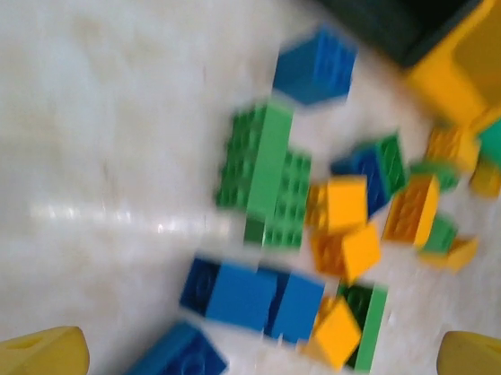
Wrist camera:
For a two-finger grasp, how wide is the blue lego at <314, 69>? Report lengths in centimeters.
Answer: 4.8 cm
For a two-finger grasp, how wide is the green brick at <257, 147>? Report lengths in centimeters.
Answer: 3.4 cm
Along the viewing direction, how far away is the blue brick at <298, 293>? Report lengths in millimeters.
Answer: 210 mm
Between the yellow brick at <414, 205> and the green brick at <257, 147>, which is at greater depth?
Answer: the yellow brick
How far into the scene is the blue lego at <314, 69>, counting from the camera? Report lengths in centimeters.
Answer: 20.3 cm
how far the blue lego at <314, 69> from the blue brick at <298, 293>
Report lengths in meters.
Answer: 0.131 m
